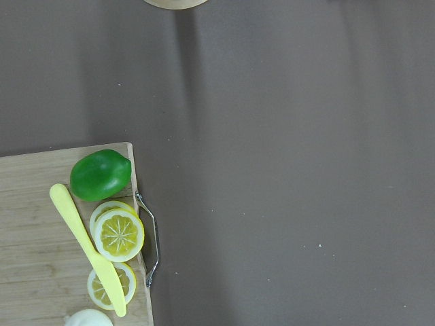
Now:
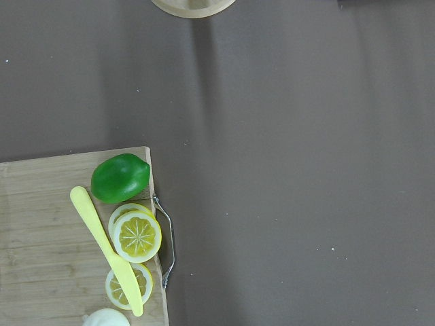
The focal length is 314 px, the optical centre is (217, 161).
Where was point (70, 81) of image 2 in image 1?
[49, 74]
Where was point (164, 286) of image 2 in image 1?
[148, 285]
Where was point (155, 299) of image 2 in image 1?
[139, 299]
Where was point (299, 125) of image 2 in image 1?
[285, 119]
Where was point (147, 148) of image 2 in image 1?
[130, 144]
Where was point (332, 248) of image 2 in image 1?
[319, 245]
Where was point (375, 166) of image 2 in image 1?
[363, 160]
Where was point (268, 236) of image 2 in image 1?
[255, 233]
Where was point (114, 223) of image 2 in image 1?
[95, 221]
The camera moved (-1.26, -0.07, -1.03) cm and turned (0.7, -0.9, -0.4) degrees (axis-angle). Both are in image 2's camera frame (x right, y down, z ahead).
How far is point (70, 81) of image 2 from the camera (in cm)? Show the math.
Same point in image 1: (49, 74)
Lens distortion: small
With the camera's turn undone = (49, 74) rotated by (-0.7, 0.9, 0.4) degrees = (56, 78)
Parallax in x = 56 - 70 = -14 px
Pixels from centre = 56 - 217 = -161 px
Depth = (focal length * move right - pixels from centre * move ahead) / parallax = (314 * (-1.26) - (-161) * (-1.03)) / (-14) = (-395.64 - 165.83) / (-14) = -561.47 / (-14) = 40.1 cm
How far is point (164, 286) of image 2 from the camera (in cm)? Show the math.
Same point in image 1: (148, 285)
Lens distortion: small
With the camera's turn undone = (148, 285) rotated by (-0.7, 0.9, 0.4) degrees = (152, 289)
Parallax in x = 152 - 164 = -12 px
Pixels from centre = 152 - 217 = -65 px
Depth = (focal length * move right - pixels from centre * move ahead) / parallax = (314 * (-1.26) - (-65) * (-1.03)) / (-12) = (-395.64 - 66.95) / (-12) = -462.59 / (-12) = 38.5 cm
